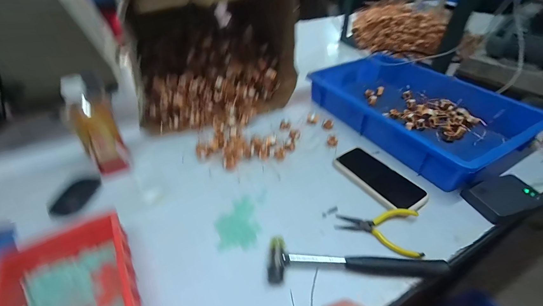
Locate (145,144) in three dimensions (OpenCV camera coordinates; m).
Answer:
(-0.284, -0.020, 0.565)

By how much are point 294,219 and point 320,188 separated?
88 millimetres

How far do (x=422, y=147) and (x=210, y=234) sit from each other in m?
0.396

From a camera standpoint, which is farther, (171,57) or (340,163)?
(171,57)

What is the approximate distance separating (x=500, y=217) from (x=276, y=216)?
0.349 metres

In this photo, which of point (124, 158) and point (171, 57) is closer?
point (124, 158)

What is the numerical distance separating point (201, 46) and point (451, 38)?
67.0cm

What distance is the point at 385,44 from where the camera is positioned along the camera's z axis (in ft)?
3.212

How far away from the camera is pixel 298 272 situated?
1.106 ft

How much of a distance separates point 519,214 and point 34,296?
0.683 meters

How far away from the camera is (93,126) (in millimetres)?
441

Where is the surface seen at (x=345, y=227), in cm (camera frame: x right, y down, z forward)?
(11.8, 11.8, 39.9)

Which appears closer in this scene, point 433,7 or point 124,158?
point 124,158

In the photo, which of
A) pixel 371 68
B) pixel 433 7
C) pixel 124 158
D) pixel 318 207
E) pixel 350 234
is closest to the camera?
pixel 350 234

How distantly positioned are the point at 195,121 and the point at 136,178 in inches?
7.30

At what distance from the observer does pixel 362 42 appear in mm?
972

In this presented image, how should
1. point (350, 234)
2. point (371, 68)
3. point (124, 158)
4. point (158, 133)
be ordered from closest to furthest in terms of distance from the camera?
1. point (350, 234)
2. point (124, 158)
3. point (158, 133)
4. point (371, 68)

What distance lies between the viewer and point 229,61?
0.602 meters

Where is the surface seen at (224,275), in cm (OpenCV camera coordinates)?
(-6.7, 17.4, 35.6)

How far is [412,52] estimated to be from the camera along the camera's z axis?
92.9cm

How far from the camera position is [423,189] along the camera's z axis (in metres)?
0.445

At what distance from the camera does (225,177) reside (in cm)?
48.7

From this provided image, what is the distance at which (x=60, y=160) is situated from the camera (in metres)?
0.554
